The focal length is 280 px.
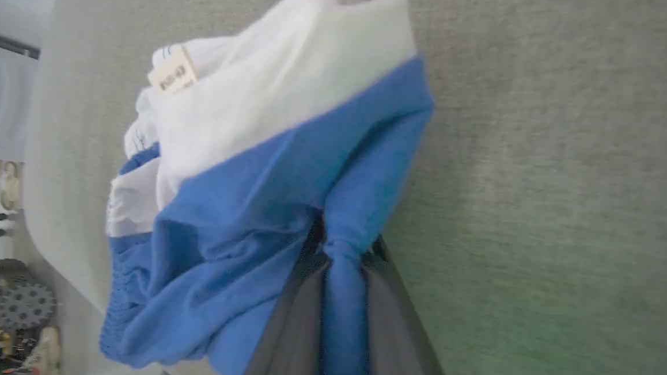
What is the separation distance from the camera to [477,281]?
0.086 meters

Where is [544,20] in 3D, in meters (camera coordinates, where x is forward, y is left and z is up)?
(0.081, -0.063, 0.050)

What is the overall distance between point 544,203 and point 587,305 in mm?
30

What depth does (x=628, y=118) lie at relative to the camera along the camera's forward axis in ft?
0.226

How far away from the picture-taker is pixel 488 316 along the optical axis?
84mm

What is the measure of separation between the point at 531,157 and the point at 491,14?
48mm

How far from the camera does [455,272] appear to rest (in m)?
0.090

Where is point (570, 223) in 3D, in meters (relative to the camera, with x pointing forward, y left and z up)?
(0.074, -0.067, -0.010)

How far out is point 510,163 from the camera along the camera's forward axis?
0.273ft

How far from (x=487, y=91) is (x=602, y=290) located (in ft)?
0.217

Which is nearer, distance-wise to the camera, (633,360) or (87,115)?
(633,360)

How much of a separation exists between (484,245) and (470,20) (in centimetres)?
7.4

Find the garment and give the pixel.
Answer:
[248, 205]

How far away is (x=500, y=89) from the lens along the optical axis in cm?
8.6

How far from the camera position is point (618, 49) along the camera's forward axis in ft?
0.233

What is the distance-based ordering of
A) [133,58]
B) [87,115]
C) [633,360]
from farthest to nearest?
[87,115]
[133,58]
[633,360]

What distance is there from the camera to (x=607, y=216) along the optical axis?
70mm

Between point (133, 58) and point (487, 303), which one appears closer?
point (487, 303)
